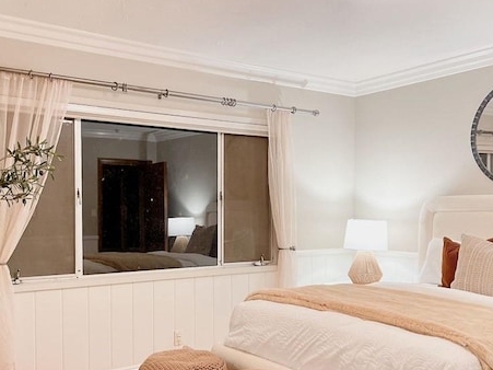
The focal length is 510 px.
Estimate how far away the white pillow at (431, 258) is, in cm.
405.9
